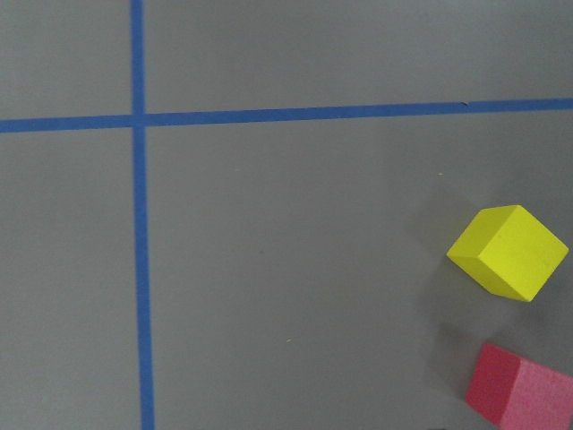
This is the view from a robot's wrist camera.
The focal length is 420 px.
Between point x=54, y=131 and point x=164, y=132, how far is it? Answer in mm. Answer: 84
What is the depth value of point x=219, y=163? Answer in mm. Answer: 331
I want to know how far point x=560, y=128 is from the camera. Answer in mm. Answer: 357
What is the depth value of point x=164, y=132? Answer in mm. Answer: 329
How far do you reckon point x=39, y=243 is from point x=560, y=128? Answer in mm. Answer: 438
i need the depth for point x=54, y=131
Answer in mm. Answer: 322
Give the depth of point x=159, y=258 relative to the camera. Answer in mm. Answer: 324
